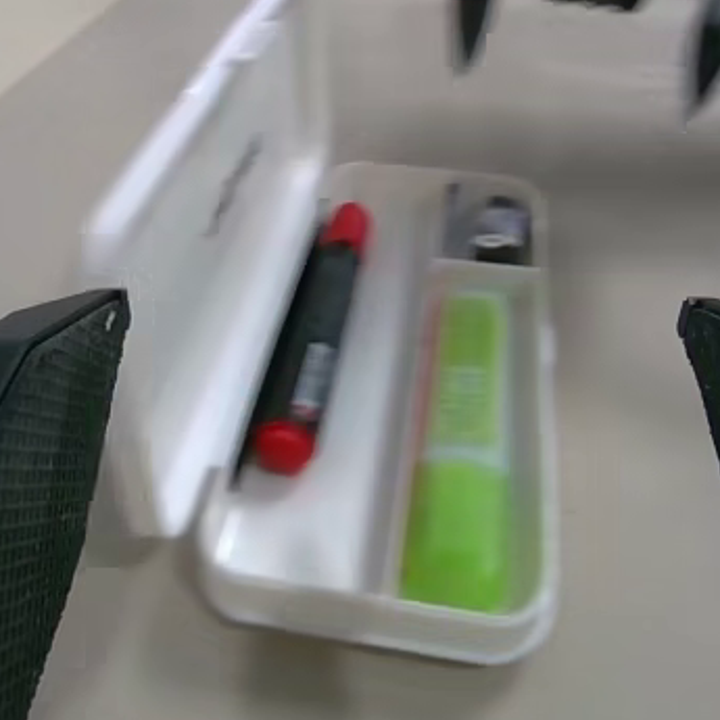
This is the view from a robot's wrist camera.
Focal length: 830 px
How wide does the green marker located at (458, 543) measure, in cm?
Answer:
2.5
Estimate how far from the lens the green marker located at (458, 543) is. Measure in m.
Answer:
0.207
